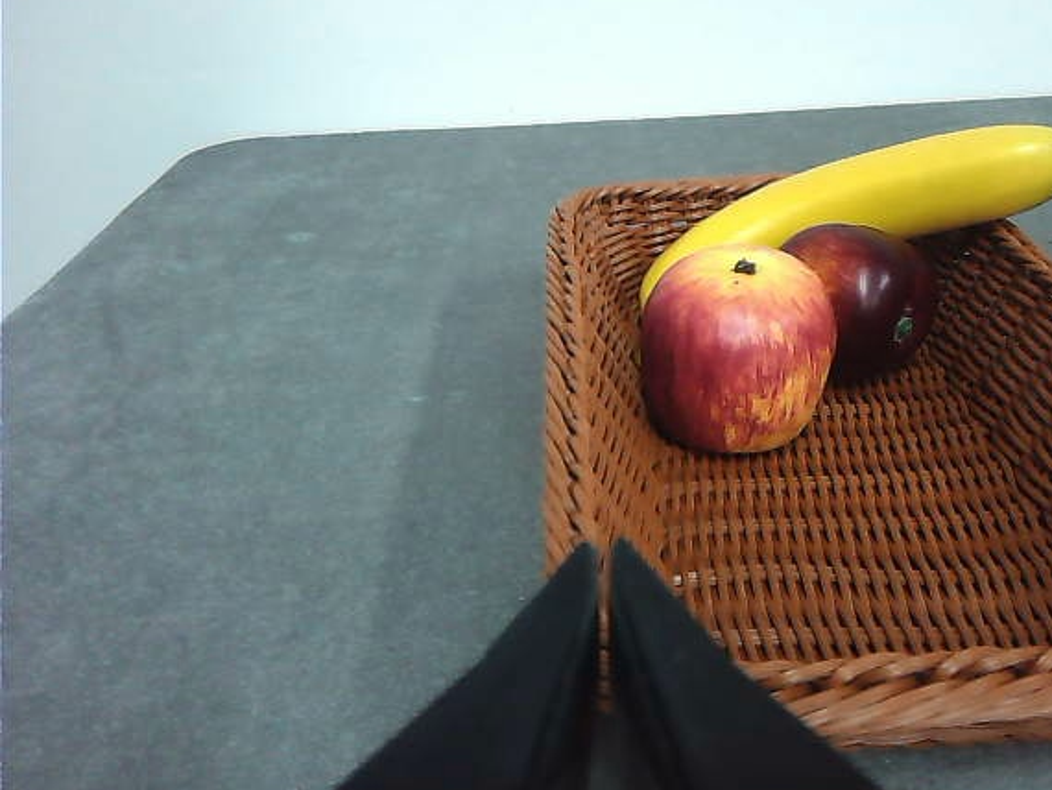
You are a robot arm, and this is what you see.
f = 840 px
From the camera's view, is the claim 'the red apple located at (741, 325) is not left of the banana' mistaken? Yes.
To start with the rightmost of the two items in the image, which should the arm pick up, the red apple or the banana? The banana.
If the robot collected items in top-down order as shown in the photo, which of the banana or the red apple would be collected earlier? The banana.
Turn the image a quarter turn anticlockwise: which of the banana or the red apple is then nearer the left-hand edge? The banana.
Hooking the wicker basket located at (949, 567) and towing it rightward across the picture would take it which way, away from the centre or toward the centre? Away from the centre.
